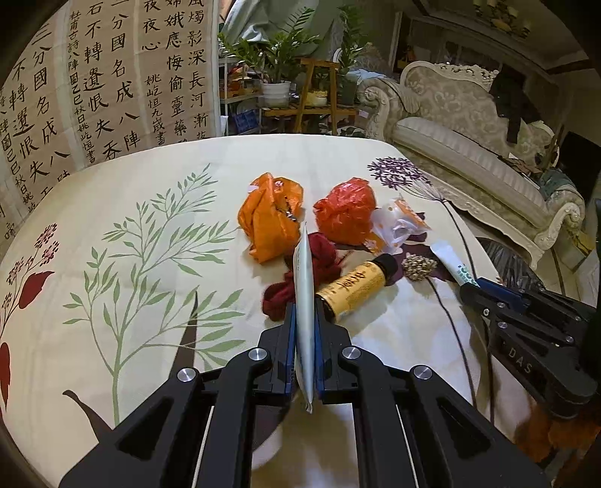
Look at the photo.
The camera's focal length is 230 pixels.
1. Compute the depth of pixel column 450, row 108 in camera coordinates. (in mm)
1366 mm
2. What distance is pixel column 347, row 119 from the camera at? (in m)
2.394 m
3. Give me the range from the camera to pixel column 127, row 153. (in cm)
62.3 cm
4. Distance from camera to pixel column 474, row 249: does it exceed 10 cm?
yes
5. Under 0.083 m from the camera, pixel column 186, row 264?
no
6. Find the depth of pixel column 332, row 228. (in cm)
18.5 cm
